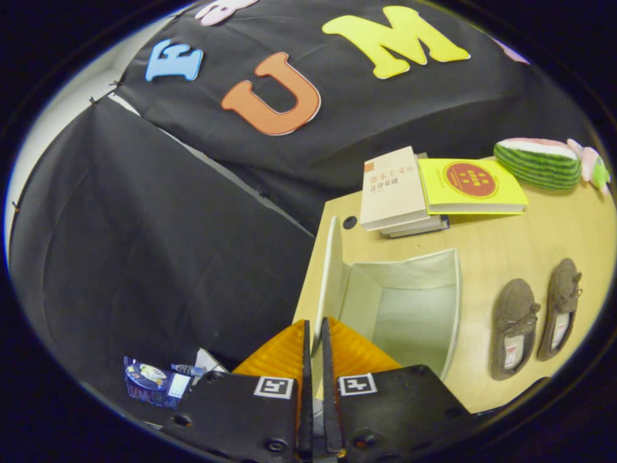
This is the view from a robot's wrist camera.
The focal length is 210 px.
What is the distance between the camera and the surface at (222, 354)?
About 82.6 cm.
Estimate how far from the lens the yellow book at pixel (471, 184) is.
About 36.6 cm.
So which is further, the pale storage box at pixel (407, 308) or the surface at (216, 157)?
The surface at (216, 157).
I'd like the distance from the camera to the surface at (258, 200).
About 91.0 cm.
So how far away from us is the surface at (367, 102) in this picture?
About 50.1 cm.
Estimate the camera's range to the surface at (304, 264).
About 104.8 cm.
